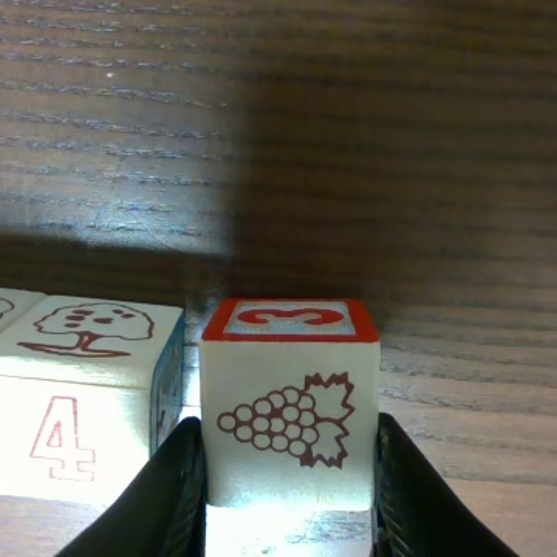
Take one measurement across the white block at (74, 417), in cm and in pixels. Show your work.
Actual span ~ 3.9 cm
Edges: (67, 499), (85, 299)
Apparent span = sqrt((85 - 67)**2 + (499 - 299)**2) = 201 px
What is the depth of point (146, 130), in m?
0.101
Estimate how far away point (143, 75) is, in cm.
9.7
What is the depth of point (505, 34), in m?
0.095
